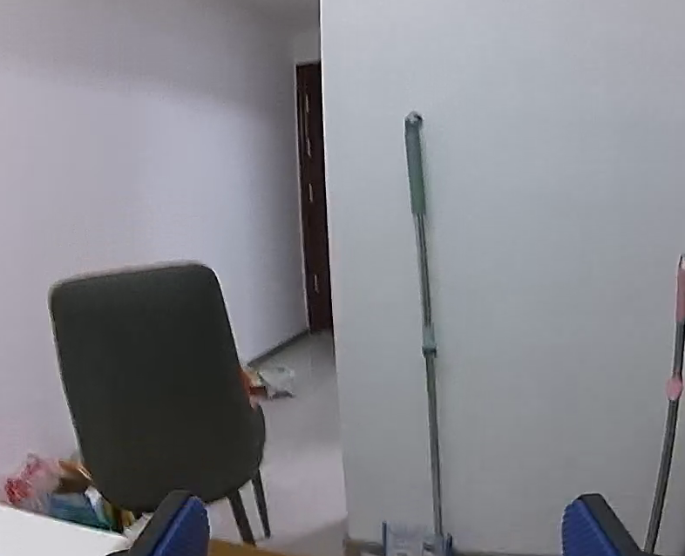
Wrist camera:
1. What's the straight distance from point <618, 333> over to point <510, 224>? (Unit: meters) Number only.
0.355
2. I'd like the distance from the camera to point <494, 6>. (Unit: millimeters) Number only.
1114
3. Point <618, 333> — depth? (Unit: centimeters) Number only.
110.9
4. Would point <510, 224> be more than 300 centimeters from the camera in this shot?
no
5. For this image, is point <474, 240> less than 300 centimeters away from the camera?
yes
